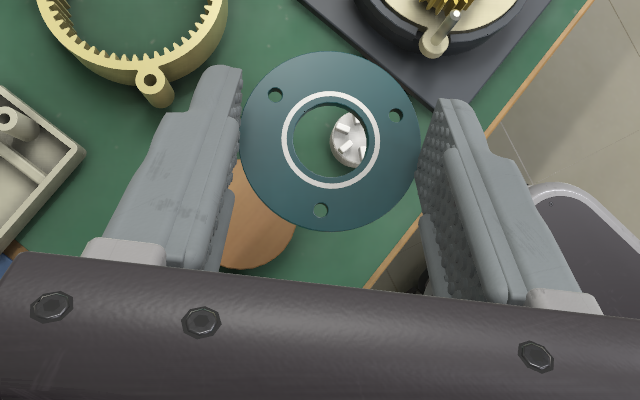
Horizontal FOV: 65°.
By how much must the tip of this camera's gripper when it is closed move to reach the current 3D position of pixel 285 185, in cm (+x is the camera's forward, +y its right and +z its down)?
(0.2, -1.5, 1.9)

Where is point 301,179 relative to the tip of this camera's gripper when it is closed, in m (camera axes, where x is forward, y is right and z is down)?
(0.003, -0.010, 0.017)

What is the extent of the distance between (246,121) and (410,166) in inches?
2.11

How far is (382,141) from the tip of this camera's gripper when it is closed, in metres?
0.017

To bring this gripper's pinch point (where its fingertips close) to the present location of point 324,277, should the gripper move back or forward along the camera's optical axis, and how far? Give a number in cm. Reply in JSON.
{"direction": "forward", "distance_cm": 9.2}

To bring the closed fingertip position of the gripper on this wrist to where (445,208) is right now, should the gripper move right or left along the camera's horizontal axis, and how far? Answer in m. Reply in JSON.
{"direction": "right", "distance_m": 0.028}

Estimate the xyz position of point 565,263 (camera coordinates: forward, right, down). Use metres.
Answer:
(0.096, 0.047, 0.012)

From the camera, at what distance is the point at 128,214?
87 mm

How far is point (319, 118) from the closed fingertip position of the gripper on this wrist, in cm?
10.2

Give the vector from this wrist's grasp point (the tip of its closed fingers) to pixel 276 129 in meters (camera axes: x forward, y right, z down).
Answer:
(0.004, -0.018, 0.001)

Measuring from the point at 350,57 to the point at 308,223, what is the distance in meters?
0.055

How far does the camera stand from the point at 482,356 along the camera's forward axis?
6.4cm

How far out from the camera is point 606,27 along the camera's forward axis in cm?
122.0

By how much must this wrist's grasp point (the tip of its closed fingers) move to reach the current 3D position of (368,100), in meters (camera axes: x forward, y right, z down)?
(0.008, 0.011, -0.009)

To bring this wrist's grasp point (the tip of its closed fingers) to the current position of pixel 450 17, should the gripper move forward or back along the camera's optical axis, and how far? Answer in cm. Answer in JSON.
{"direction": "forward", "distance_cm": 5.7}

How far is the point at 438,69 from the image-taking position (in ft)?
0.835

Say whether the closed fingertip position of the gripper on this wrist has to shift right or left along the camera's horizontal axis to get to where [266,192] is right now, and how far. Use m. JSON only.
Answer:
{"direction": "left", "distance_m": 0.021}

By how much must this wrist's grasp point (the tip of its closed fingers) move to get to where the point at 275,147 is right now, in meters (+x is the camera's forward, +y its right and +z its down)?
(0.003, -0.018, 0.007)

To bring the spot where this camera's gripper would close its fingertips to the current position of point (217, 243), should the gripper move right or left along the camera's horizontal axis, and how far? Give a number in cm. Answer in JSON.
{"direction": "left", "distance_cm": 2.8}

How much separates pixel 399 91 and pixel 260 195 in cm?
5.6
